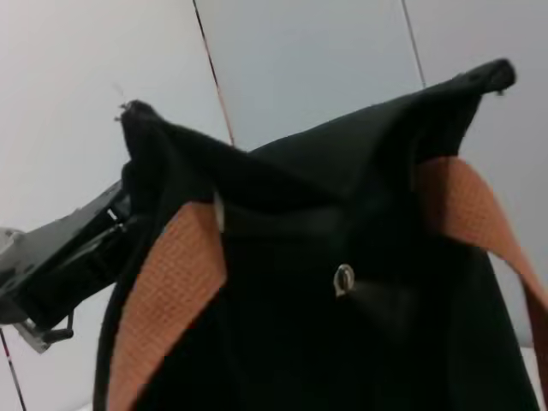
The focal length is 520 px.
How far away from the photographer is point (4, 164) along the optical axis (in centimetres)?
67.5

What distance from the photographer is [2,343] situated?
664mm

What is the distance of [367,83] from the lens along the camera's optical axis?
1.955 feet

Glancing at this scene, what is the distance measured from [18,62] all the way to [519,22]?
0.602 m

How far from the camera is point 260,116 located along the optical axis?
2.507 ft

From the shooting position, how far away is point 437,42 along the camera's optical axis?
1.690ft

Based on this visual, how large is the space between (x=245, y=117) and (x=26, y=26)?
0.318 m

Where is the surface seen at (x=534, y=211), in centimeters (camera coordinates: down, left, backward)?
(0.5, -23.7, -48.7)

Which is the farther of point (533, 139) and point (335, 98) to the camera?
point (335, 98)

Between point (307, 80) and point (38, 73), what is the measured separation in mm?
362

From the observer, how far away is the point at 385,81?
0.576 m

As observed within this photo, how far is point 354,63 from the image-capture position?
1.978 ft

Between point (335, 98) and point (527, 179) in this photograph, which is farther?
point (335, 98)

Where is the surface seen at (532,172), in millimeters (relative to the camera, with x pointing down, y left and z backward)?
(-31, -231, -480)

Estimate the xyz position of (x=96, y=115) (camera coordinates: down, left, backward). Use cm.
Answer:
(-13.0, 26.0, -73.9)

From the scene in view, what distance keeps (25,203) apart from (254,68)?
14.16 inches

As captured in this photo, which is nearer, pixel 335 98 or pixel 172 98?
pixel 335 98

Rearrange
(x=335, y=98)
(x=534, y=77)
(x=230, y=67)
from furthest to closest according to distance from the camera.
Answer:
(x=230, y=67), (x=335, y=98), (x=534, y=77)

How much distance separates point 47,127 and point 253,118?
0.285m

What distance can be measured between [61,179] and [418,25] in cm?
49.5

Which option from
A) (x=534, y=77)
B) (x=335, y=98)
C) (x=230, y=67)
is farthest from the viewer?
(x=230, y=67)

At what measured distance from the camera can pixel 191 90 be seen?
814 millimetres

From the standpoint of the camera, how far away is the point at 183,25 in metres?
0.815
